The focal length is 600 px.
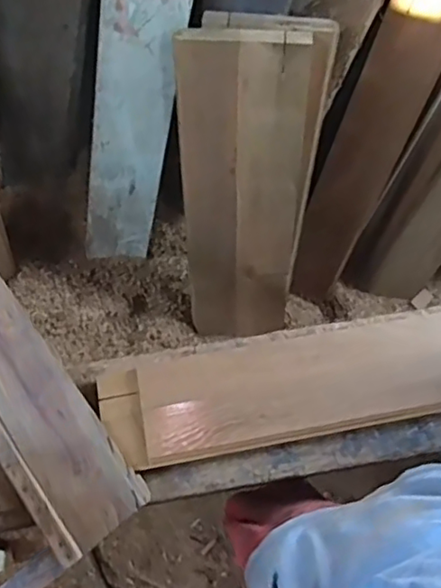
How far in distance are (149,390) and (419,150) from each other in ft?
2.17

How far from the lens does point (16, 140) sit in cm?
109.3

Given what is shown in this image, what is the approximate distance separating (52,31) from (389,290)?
922 mm

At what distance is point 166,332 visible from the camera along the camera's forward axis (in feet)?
4.17

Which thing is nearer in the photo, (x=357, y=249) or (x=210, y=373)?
(x=210, y=373)

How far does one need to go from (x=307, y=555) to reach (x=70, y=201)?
0.83m

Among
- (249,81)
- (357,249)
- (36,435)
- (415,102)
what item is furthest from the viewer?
(357,249)

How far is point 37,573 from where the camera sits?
0.69 meters

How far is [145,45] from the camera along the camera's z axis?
0.86 m

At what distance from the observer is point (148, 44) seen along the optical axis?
33.86 inches

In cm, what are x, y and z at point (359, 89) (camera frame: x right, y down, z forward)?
(24.1, -35.5, 101.9)

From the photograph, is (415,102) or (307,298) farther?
(307,298)

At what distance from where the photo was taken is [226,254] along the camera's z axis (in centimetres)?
111.1

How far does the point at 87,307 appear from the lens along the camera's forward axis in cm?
122.7

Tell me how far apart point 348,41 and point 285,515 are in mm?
679

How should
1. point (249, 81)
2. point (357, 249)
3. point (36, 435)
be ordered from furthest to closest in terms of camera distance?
1. point (357, 249)
2. point (249, 81)
3. point (36, 435)

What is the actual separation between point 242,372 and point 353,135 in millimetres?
542

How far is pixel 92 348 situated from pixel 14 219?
306 mm

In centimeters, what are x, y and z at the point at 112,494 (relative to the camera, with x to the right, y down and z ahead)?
(-12.5, 23.0, 71.3)

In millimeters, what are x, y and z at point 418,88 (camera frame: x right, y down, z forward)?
(331, -344, 984)

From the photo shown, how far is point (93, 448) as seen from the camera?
28.78 inches

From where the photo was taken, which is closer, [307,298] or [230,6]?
[230,6]

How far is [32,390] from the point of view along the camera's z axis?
0.76 metres
